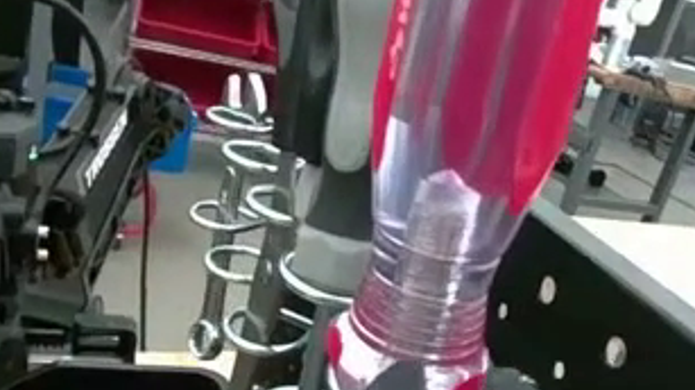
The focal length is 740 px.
Q: So how far away from us is the surface at (7, 155) in this picture?
A: 40.2 cm
Q: Can you estimate how far the surface at (263, 64) is from the surface at (544, 75)?
A: 341.2 cm
Q: Find the depth of the surface at (69, 182).
A: 53.2 cm
Q: What's the as-the-crow-flies distance from the surface at (510, 3) to the surface at (69, 182)?
A: 49.0 cm
